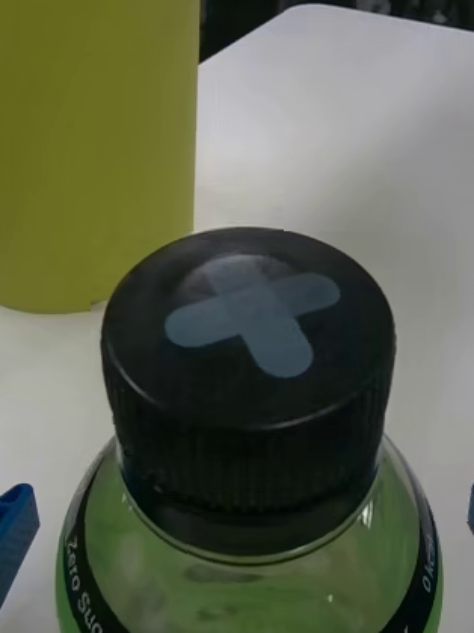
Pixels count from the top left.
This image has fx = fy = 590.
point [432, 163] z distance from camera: 0.483 metres
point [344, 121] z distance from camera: 0.537 metres
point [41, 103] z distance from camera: 0.263 metres
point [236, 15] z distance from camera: 1.986 metres
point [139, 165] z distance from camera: 0.311 metres
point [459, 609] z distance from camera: 0.231 metres
